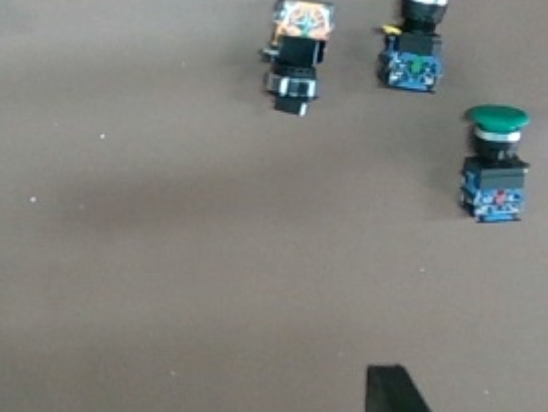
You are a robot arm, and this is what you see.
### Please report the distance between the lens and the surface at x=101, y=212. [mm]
548 millimetres

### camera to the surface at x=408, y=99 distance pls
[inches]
22.0 inches

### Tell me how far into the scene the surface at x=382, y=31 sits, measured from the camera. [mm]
539 millimetres

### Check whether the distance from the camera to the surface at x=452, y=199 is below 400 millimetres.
no

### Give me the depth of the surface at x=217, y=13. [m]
0.516 metres

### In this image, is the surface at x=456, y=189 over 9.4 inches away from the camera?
yes

